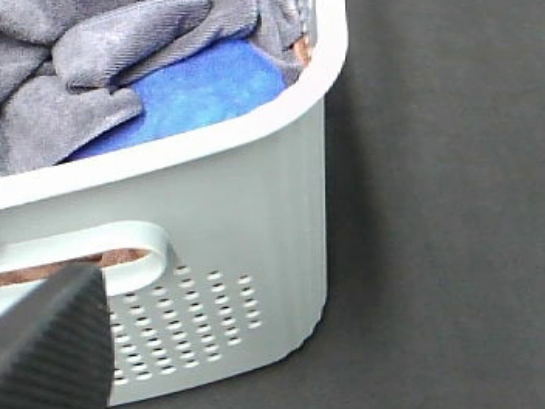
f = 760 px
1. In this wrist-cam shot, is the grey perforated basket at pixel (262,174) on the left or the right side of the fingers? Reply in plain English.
Left, judging by the image.
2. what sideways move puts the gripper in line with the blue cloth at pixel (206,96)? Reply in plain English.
6.3cm left.
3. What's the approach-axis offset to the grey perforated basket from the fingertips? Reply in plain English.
About 11.9cm, forward only.
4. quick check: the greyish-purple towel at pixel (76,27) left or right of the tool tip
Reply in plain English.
Confirmed: left.
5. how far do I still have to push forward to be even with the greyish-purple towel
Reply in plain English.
About 29.3cm, forward only.
